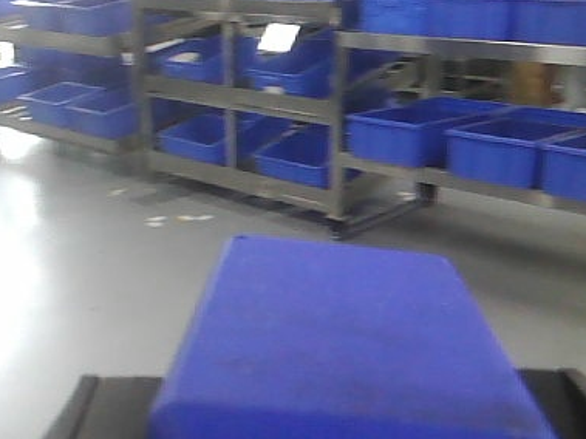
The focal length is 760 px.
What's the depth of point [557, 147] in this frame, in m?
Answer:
about 2.329 metres
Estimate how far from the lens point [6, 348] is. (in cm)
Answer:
about 235.1 centimetres
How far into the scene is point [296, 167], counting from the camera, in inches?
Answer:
about 127.9 inches
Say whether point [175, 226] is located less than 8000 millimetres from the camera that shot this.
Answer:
yes
